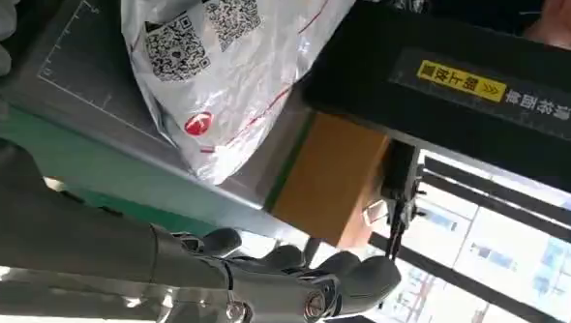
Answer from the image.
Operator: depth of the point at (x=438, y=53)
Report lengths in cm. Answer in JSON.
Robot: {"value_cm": 47.7}
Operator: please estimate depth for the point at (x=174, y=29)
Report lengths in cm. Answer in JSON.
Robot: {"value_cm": 23.3}
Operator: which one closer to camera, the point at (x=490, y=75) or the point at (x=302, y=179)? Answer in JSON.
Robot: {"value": "point at (x=490, y=75)"}
